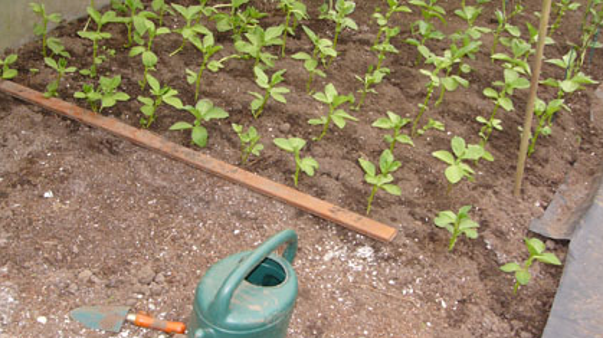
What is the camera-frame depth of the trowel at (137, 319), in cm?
172.5
